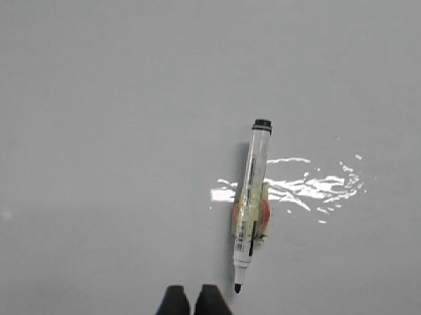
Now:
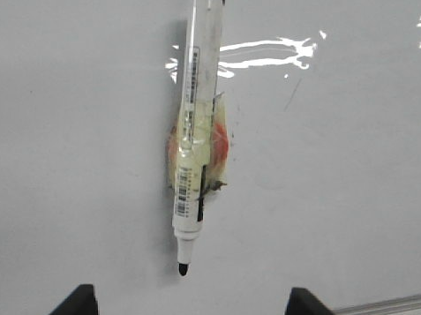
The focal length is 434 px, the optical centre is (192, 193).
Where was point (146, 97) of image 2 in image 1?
[221, 182]
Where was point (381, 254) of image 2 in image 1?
[373, 298]
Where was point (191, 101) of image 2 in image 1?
[249, 183]
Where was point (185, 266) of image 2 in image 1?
[239, 285]
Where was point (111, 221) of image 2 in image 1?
[194, 256]
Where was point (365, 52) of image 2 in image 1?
[354, 165]
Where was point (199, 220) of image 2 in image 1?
[250, 255]
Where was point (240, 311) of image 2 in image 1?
out of view
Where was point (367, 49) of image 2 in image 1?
[355, 164]
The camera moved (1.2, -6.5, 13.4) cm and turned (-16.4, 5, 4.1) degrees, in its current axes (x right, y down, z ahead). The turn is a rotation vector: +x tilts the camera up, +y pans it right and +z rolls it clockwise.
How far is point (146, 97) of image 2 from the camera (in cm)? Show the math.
Same point in image 1: (221, 182)
Lens distortion: small
Corrected for the turn = (221, 182) rotated by (16.4, -5, -4.1) degrees = (178, 53)
Parallax in y = 53 - 97 = -44 px
Pixels from centre = 53 - 193 = -140 px
Depth = (focal length * move down - pixels from centre * move ahead) / parallax = (434 * (-6.5) - (-140) * 13.4) / (-44) = (-2821 - (-1876)) / (-44) = -945 / (-44) = 21.5 cm
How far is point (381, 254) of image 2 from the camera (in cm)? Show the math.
Same point in image 1: (373, 298)
Lens distortion: small
Corrected for the turn = (373, 298) rotated by (16.4, -5, -4.1) degrees = (329, 159)
Parallax in y = 159 - 254 = -95 px
Pixels from centre = 159 - 193 = -34 px
Depth = (focal length * move down - pixels from centre * move ahead) / parallax = (434 * (-6.5) - (-34) * 13.4) / (-95) = (-2821 - (-455.6)) / (-95) = -2365.4 / (-95) = 24.9 cm
